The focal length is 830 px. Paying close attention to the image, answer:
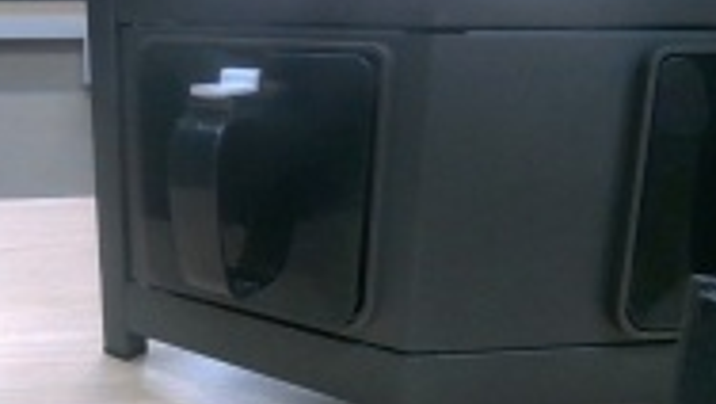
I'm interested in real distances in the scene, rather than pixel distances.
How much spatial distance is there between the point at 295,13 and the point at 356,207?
0.212ft

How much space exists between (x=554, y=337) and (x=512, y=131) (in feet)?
0.232

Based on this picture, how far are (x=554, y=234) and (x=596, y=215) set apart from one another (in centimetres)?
1.5

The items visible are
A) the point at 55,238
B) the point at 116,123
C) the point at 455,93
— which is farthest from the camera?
the point at 55,238

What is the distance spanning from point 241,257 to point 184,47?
80mm

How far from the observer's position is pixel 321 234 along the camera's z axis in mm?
276

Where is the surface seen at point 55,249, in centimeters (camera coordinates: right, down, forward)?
(-19.0, 2.9, 49.6)

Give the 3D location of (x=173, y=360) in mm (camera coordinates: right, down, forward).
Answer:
(-79, 68, 345)

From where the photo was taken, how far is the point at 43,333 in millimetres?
359

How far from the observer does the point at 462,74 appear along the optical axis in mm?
253

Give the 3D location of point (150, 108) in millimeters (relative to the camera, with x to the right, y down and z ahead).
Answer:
(-77, -35, 303)

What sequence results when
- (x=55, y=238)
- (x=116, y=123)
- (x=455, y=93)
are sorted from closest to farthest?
1. (x=455, y=93)
2. (x=116, y=123)
3. (x=55, y=238)

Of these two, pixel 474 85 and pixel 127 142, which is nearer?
pixel 474 85

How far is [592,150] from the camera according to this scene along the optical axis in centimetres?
27.3

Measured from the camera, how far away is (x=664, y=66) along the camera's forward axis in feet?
0.899

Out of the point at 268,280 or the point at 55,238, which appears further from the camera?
the point at 55,238

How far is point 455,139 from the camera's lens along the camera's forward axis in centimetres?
25.7

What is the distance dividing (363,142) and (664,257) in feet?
0.345

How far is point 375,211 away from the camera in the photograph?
0.264 meters

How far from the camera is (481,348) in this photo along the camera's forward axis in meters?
0.277

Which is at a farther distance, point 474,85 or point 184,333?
point 184,333

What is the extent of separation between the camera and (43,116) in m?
1.520

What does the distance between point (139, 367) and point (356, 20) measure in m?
0.168
